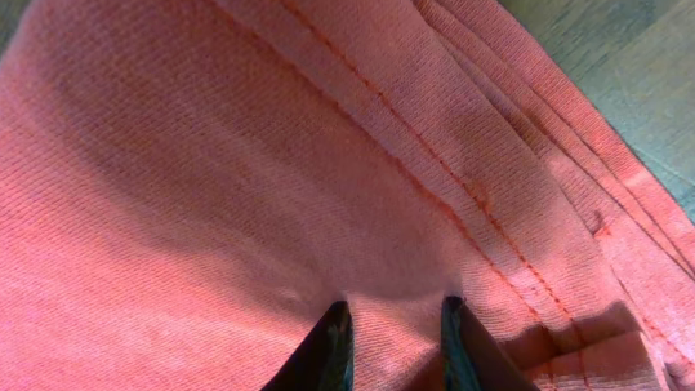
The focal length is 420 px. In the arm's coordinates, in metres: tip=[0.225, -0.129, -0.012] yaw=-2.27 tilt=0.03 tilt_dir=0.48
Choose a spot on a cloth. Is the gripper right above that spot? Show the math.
Cloth: pixel (397, 336)
Going straight down, the gripper lands at: (393, 333)
Offset right in the image ~ 0.000 m
Offset up in the image ~ 0.000 m
Image right, in the arm's axes = (cos(yaw), sin(yaw)) = (cos(-2.27), sin(-2.27)) = (-0.644, -0.765)
Image up, in the arm's axes = (-sin(yaw), cos(yaw)) = (0.765, -0.644)
Move = offset right * image right + offset up * image up = 0.000 * (-0.644, -0.765) + 0.000 * (0.765, -0.644) = (0.000, 0.000) m
Target = tip + move = (0.225, -0.129) + (0.000, 0.000) = (0.225, -0.129) m
Length of the move = sqrt(0.000**2 + 0.000**2) = 0.000 m
Lined up (within 0.02 m)? 0.000 < 0.02, so yes
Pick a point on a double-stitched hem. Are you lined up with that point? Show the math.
Double-stitched hem: pixel (503, 229)
Going straight down, the gripper lands at: (393, 333)
Offset right in the image ~ 0.020 m
Offset up in the image ~ 0.030 m
Image right, in the arm's axes = (cos(yaw), sin(yaw)) = (cos(-2.27), sin(-2.27)) = (-0.644, -0.765)
Image up, in the arm's axes = (-sin(yaw), cos(yaw)) = (0.765, -0.644)
Move = offset right * image right + offset up * image up = 0.020 * (-0.644, -0.765) + 0.030 * (0.765, -0.644) = (0.010, -0.035) m
Target = tip + move = (0.225, -0.129) + (0.010, -0.035) = (0.235, -0.164) m
Length of the move = sqrt(0.010**2 + (-0.035)**2) = 0.036 m
Lined up (within 0.02 m)? 0.036 >= 0.02, so no
